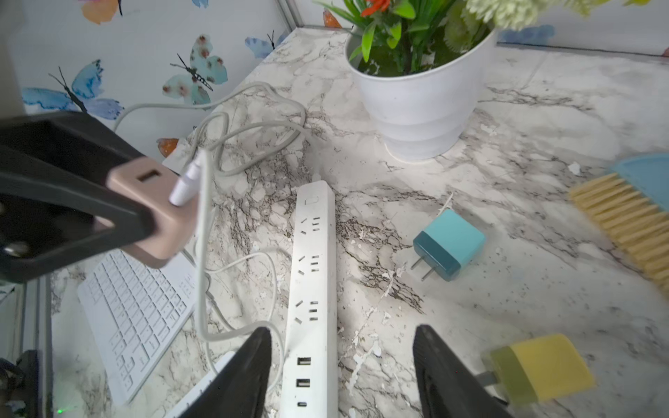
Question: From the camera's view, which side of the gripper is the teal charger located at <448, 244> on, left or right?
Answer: right

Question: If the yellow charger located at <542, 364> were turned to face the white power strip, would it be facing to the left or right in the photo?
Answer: left

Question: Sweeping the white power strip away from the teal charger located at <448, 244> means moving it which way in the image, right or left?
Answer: left

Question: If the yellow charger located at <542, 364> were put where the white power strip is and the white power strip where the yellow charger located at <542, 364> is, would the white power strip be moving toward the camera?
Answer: yes

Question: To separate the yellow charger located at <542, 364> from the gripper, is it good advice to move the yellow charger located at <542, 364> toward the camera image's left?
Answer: no

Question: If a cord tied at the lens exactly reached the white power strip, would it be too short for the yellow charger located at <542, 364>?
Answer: no

